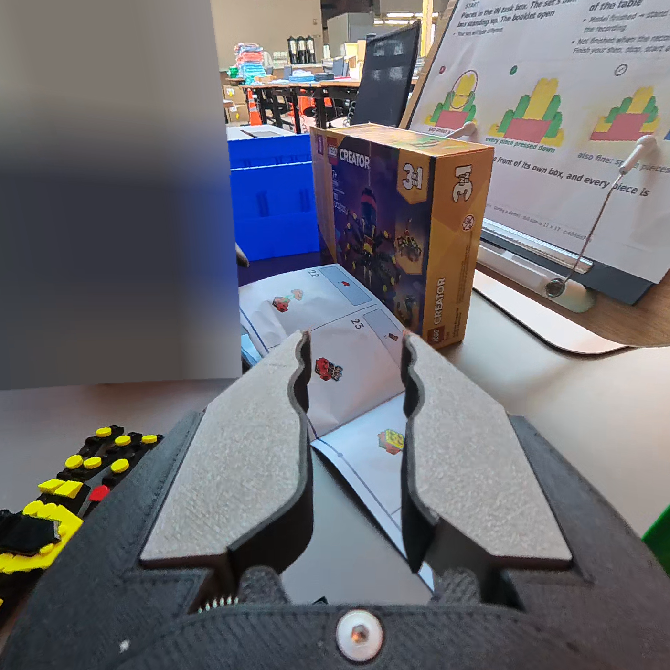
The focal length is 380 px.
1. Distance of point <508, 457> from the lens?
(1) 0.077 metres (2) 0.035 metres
1
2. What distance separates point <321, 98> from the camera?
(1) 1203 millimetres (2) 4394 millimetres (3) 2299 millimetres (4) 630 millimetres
2
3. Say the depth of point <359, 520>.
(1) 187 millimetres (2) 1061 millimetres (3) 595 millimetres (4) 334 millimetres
1
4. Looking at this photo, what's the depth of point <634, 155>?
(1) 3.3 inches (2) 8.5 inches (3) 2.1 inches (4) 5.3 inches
2
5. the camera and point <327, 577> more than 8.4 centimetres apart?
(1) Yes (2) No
1
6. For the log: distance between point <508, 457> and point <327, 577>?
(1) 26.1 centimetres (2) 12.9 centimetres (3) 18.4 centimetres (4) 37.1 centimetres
2
